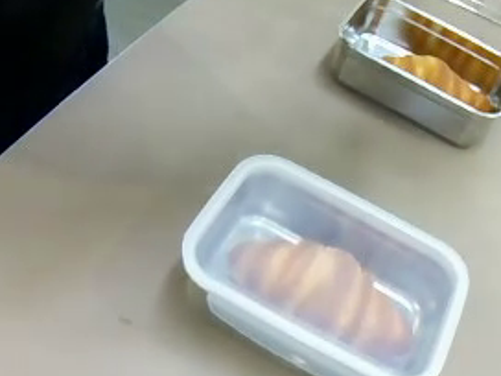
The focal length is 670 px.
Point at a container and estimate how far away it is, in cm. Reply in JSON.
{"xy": [269, 199], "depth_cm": 50.3}
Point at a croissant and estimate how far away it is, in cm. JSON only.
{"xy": [315, 282], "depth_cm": 46.0}
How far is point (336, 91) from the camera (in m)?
0.660
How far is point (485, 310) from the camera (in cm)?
52.6
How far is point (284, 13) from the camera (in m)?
0.730
